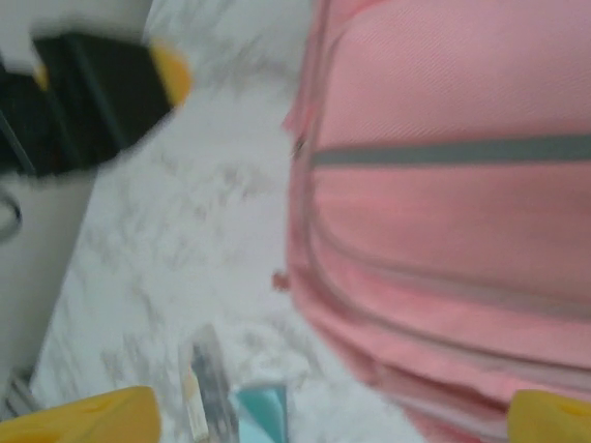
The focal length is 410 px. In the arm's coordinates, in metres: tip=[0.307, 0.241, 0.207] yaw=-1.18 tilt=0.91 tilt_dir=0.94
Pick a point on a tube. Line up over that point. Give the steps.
Tube: pixel (207, 393)
Going straight down, the gripper lands at: (478, 388)
Offset right in the picture: about -0.262 m
Offset up in the picture: about -0.014 m
Picture right, in the arm's axes = (cos(yaw), sin(yaw)) = (cos(-1.18), sin(-1.18)) = (0.381, -0.925)
Picture up, in the arm's axes = (-sin(yaw), cos(yaw)) = (0.925, 0.381)
Move = offset right * picture right + offset up * picture up = -0.262 * (0.381, -0.925) + (-0.014) * (0.925, 0.381) = (-0.113, 0.237) m
Target = tip + move = (0.307, 0.241) + (-0.113, 0.237) = (0.194, 0.478) m
Distance to move = sqrt((-0.113)^2 + 0.237^2) = 0.263 m
Lined up before the move (within 0.02 m)? 0.263 >= 0.02, so no
